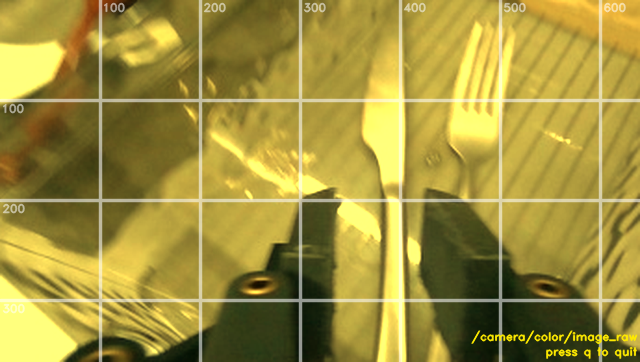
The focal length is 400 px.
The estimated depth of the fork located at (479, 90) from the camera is 20.2 cm.
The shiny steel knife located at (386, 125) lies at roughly 19.4 cm from the camera.
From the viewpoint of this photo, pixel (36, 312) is 17.5 cm away.
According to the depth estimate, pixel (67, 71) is 21.9 cm from the camera.
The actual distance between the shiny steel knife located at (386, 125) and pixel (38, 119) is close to 18.2 cm.
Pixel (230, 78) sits 21.9 cm from the camera.
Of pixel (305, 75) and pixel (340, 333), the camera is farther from pixel (305, 75).
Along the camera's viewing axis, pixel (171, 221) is 18.7 cm out.
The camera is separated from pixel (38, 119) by 21.9 cm.
